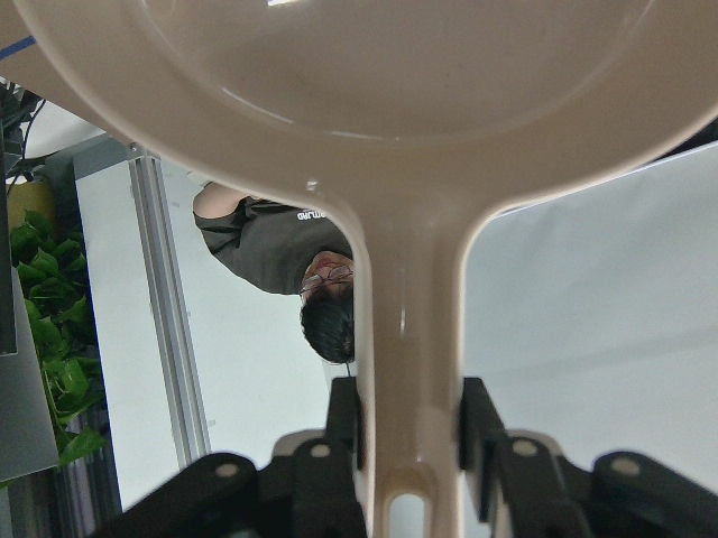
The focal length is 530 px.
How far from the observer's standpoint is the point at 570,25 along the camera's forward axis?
0.599 ft

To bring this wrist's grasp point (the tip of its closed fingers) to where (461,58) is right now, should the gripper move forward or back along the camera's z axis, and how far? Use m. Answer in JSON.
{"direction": "forward", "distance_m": 0.027}

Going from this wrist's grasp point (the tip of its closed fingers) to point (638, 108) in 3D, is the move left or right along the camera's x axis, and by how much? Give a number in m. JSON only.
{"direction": "right", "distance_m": 0.070}

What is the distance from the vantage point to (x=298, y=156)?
0.537 ft

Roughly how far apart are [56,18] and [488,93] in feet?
0.441

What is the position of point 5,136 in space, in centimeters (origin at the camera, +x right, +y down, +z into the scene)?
(-45.6, -16.6, 65.5)

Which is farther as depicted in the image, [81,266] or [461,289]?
[81,266]

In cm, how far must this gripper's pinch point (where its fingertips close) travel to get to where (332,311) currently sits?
101.5

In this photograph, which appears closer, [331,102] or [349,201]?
[349,201]

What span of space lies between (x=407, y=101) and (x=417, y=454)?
0.120 m

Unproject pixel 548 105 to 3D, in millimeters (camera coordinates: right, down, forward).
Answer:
(64, -58, 186)

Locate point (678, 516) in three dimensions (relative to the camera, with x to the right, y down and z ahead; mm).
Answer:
(52, 42, 87)

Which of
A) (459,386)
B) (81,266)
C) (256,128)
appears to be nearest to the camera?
(459,386)

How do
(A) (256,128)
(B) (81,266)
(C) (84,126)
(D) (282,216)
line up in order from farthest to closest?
1. (B) (81,266)
2. (D) (282,216)
3. (C) (84,126)
4. (A) (256,128)

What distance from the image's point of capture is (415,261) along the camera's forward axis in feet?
0.458

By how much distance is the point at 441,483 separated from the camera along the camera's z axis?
0.452 ft

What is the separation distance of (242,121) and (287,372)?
5.487 ft

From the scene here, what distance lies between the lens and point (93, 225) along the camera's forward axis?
2122 millimetres

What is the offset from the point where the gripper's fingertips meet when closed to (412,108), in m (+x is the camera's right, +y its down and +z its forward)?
(0.005, -0.096, 0.029)

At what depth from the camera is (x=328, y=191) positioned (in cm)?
14.4

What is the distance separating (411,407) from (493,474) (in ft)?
0.111

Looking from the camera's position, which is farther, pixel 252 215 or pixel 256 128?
pixel 252 215

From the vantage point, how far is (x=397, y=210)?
0.142 meters

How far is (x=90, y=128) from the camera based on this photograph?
77.5cm

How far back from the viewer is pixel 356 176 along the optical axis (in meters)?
0.153

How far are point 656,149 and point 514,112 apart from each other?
61 millimetres

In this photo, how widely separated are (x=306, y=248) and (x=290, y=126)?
3.554 ft
